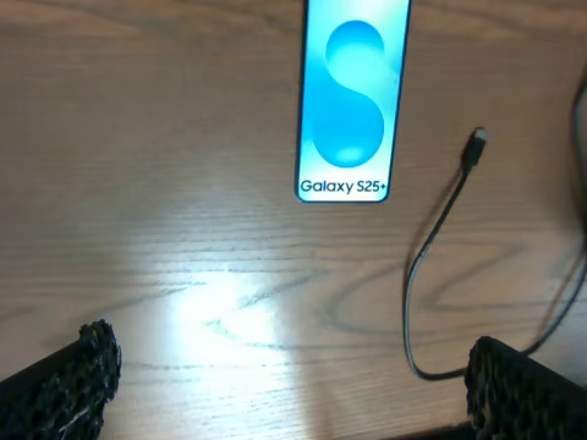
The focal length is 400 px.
Own-frame vertical end effector shift toward the phone at <356, 28> = Up.
side offset from the jaws to the phone at <356, 28> = Right by 45mm.
fingertips to the phone at <356, 28> along approach axis = 235mm.
